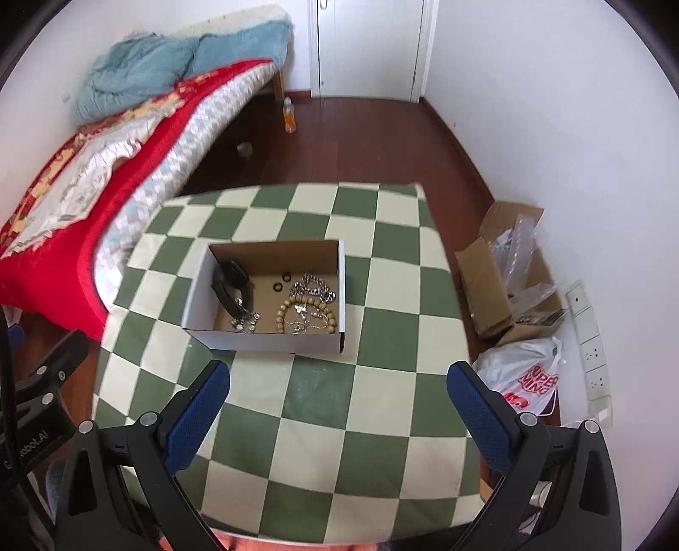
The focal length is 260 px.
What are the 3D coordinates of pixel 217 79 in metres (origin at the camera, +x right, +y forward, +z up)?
(-0.620, 0.917, 1.080)

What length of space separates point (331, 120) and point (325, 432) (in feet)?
6.068

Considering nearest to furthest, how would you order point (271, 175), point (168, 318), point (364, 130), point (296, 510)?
point (296, 510), point (168, 318), point (271, 175), point (364, 130)

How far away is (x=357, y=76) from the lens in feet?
5.437

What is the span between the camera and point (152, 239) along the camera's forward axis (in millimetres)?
417

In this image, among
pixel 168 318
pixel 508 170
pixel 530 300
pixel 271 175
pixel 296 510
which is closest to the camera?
pixel 296 510

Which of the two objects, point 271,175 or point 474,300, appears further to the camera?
point 271,175

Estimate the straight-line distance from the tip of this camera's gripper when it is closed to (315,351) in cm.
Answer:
18.3

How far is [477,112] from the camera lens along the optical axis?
1025 millimetres

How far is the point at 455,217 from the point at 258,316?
1.043 meters

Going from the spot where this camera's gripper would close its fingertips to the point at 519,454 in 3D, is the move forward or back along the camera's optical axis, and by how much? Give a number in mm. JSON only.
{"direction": "back", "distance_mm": 80}

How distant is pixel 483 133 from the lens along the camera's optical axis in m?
1.023

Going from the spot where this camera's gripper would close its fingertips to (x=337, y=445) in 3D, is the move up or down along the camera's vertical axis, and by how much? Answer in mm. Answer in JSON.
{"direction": "down", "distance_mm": 144}

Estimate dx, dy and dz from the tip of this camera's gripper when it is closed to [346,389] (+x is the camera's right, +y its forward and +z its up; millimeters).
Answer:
(9, 166, -84)

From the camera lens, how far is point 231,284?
0.352 metres

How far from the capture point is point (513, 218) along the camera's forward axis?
2.342 feet

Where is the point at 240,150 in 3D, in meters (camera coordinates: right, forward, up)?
(-0.561, 1.288, 0.793)

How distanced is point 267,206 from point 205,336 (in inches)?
10.73

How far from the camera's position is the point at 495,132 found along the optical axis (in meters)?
0.921

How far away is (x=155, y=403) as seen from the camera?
0.887ft

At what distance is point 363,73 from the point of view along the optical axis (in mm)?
1622

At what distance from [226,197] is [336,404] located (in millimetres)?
427

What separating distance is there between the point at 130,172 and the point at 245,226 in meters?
0.453

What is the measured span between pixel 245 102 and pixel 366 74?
132.3 cm

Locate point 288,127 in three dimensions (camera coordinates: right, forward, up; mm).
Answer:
(-314, 1436, 1030)

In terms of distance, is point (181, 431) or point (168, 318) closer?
point (181, 431)

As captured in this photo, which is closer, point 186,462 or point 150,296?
point 186,462
